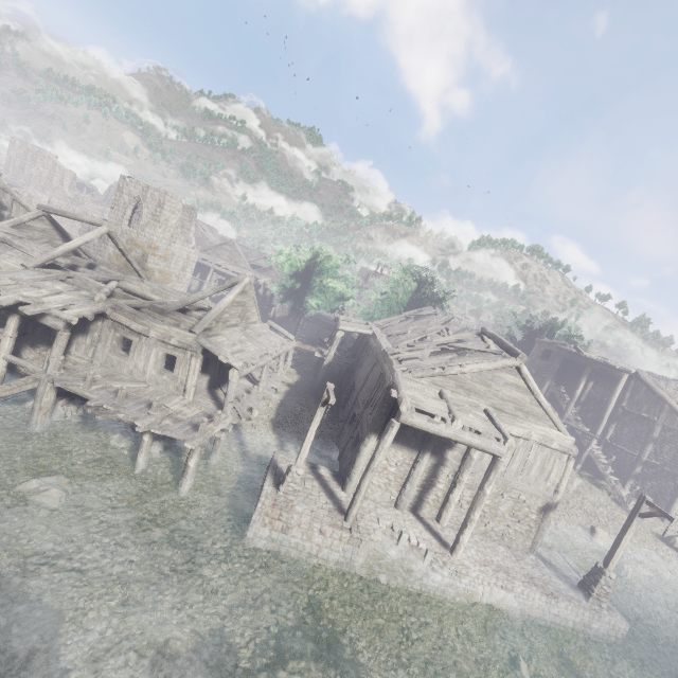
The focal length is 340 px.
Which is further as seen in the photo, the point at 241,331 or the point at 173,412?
the point at 241,331

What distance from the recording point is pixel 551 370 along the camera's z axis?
2900cm

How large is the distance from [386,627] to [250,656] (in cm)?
456

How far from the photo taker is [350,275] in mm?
35844

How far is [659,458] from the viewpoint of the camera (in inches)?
966

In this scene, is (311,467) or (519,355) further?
(311,467)

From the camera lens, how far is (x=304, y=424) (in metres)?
21.8

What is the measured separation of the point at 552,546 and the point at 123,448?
22.4 metres

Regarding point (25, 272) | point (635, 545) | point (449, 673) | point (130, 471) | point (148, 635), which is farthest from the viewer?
point (635, 545)

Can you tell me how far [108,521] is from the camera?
11.4 metres

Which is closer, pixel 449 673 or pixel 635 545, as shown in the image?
pixel 449 673

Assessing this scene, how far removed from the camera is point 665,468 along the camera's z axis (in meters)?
24.1

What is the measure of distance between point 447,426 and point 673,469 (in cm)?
2300

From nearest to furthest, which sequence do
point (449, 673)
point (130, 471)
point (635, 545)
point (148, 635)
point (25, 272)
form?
1. point (148, 635)
2. point (449, 673)
3. point (130, 471)
4. point (25, 272)
5. point (635, 545)

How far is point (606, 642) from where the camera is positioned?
1359 cm

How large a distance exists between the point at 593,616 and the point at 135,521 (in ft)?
59.6

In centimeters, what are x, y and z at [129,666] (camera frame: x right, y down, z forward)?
(-490, 768, 795)

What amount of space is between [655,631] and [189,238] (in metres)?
43.5

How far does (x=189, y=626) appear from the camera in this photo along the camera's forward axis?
9195mm

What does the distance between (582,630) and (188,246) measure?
3912 centimetres

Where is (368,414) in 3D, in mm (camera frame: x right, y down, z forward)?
(1418, 3687, 16500)

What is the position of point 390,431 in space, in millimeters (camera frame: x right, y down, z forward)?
(1958, 3533, 12922)

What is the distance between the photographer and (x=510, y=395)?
15.3m
